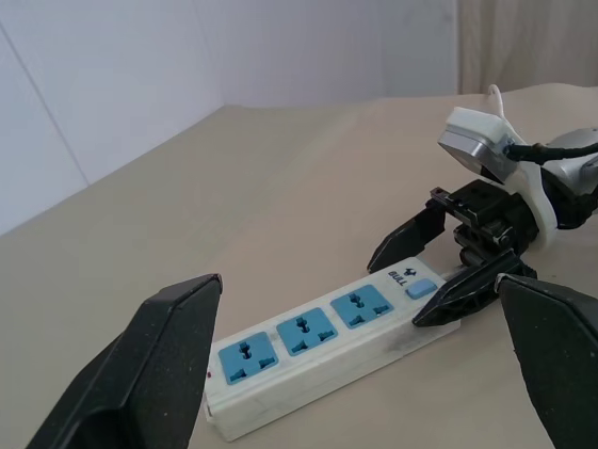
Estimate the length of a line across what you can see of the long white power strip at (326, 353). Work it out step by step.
Physical size ≈ 6.0 cm
Edge pixels: (303, 304), (342, 385)
Apparent size = √((342 − 303)² + (385 − 304)²) = 90 px
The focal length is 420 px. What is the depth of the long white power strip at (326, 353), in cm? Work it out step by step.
Depth = focal length × physical size ÷ apparent size = 420 × 6.0 ÷ 90 = 28.0 cm
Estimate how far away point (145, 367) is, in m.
0.063
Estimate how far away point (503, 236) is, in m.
0.279
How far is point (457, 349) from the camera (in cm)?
27.9
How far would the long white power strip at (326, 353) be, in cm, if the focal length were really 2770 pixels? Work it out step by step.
Depth = focal length × physical size ÷ apparent size = 2770 × 6.0 ÷ 90 = 184.7 cm
